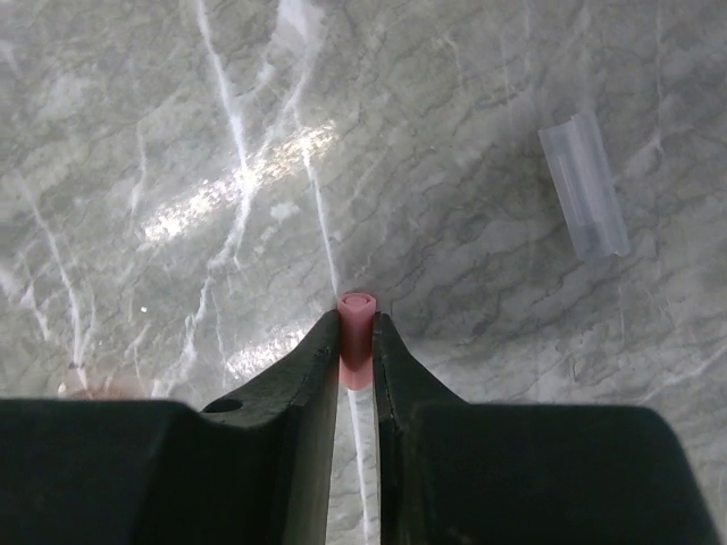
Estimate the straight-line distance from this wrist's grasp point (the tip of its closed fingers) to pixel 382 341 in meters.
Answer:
0.04

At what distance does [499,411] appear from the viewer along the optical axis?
0.03 m

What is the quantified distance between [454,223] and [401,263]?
0.02 metres

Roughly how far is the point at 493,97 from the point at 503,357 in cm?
8.3

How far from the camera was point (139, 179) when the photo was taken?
0.14 meters

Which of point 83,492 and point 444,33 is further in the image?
point 444,33

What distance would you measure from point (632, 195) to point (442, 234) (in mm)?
55

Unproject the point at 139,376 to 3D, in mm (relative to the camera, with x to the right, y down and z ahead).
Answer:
(-90, 41, 170)

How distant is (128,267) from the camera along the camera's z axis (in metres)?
0.15

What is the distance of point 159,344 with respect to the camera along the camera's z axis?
6.46 inches

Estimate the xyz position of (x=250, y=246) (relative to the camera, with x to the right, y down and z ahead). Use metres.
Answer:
(-0.040, -0.008, 0.147)

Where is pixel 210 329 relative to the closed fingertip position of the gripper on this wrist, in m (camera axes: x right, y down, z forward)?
(-0.052, 0.003, 0.010)

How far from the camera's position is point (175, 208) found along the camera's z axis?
14.5cm

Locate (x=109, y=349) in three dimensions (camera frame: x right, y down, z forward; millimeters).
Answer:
(-99, 30, 167)

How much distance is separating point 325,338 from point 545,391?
0.08m

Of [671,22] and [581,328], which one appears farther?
[581,328]

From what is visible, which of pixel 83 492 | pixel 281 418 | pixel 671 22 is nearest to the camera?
pixel 83 492

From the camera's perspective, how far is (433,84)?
0.12m

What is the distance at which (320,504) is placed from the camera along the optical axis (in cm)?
9.0

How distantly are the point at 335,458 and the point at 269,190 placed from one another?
10.5cm

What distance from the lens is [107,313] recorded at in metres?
0.16

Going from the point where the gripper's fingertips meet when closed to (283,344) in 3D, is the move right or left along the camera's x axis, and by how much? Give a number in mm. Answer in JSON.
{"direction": "left", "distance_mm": 26}

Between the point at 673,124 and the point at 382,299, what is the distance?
0.10m

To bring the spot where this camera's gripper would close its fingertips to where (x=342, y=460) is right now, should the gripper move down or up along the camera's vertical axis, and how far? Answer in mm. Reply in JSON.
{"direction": "down", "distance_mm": 56}

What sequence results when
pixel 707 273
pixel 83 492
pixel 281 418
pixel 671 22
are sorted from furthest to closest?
pixel 707 273, pixel 671 22, pixel 281 418, pixel 83 492

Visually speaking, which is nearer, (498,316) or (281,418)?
(281,418)

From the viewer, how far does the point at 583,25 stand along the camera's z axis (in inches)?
4.53
